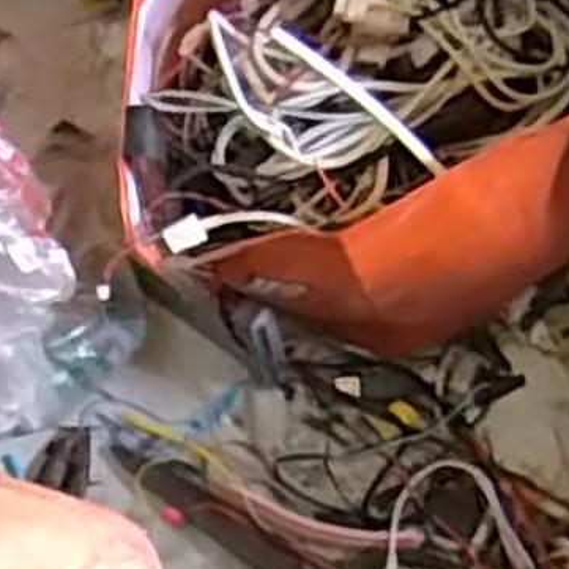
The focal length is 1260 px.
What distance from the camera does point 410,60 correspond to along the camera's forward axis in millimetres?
672

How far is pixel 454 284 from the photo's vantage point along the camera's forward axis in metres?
0.690

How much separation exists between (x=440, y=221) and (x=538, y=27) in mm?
159

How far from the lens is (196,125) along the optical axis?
700 millimetres

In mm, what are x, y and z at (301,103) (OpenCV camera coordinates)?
(9, -92, 644)

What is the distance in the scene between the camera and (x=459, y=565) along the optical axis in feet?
2.380

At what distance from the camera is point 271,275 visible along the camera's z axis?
0.624 m

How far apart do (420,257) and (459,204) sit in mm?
43

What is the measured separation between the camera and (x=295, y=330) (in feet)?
2.581

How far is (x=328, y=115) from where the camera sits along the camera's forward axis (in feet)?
2.120

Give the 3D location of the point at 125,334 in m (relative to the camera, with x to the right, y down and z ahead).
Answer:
(-0.092, 0.029, 0.725)

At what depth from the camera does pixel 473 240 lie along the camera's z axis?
639mm

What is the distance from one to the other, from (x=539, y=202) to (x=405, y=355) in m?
0.166

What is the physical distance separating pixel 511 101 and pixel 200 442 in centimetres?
26.5

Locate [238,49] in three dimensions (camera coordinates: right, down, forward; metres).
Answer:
(-0.024, -0.121, 0.649)

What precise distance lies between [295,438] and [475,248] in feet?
0.601

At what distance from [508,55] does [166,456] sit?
0.299m

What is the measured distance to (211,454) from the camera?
0.743 meters
